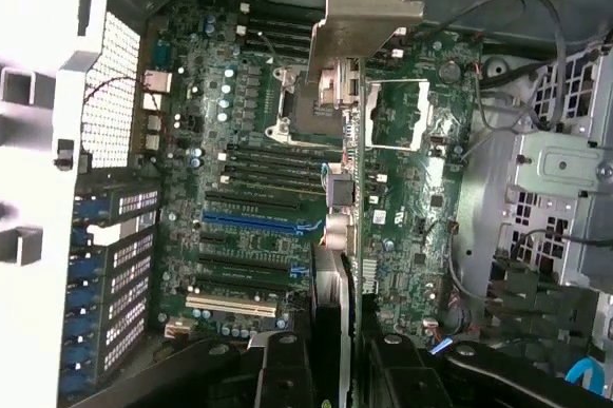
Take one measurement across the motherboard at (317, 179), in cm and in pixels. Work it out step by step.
Actual size ~ 29.8 cm
Endpoints: (150, 163), (458, 193)
Size in the image = sqrt((458 - 150)**2 + (193 - 163)**2) = 309 px
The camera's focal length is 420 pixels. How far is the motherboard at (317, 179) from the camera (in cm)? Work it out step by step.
Distance = focal length * actual size / size in the image = 420 * 29.8 / 309 = 40.5 cm
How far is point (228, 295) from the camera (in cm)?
40.5
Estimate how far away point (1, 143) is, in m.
0.41
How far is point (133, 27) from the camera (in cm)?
33.4
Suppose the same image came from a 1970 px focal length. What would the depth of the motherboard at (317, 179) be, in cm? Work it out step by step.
Distance = focal length * actual size / size in the image = 1970 * 29.8 / 309 = 190.0 cm
